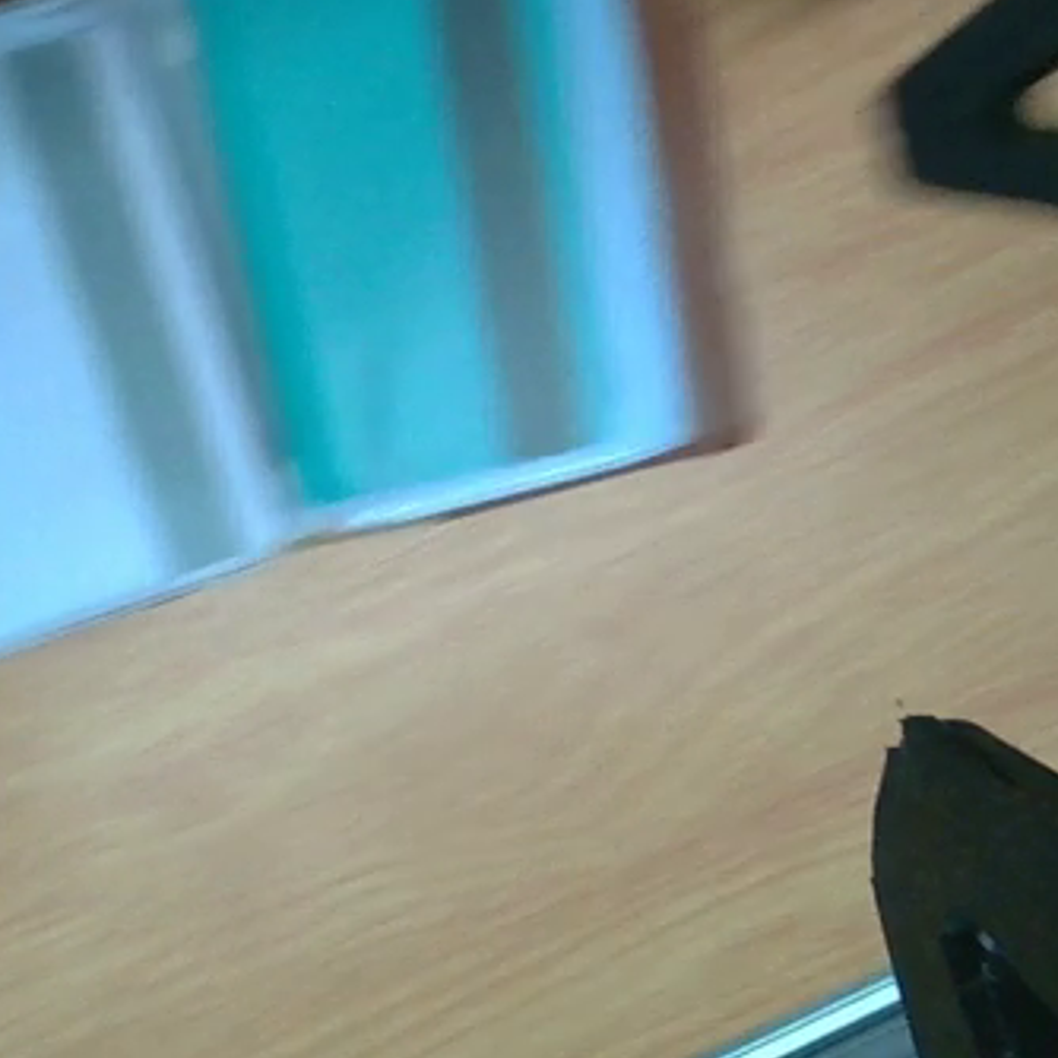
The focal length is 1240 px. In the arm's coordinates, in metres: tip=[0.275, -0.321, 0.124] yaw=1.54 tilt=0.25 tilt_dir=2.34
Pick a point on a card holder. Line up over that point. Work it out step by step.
Card holder: at (267, 220)
Going straight down, the gripper lands at: (248, 386)
Gap right in the image ≈ 0.003 m
Gap up in the image ≈ 0.026 m
Image right, in the arm's axes = (cos(yaw), sin(yaw)) = (cos(1.54), sin(1.54)) = (0.031, 1.000)
Image up, in the arm's axes = (-sin(yaw), cos(yaw)) = (-1.000, 0.031)
Move = gap right × image right + gap up × image up = 0.003 × (0.031, 1.000) + 0.026 × (-1.000, 0.031) = (-0.026, 0.004) m
New position = tip + move = (0.275, -0.321) + (-0.026, 0.004) = (0.249, -0.317) m
Distance to move = √((-0.026)² + 0.004²) = 0.026 m
Lined up before moving (within 0.02 m)? 0.026 ≥ 0.02, so no
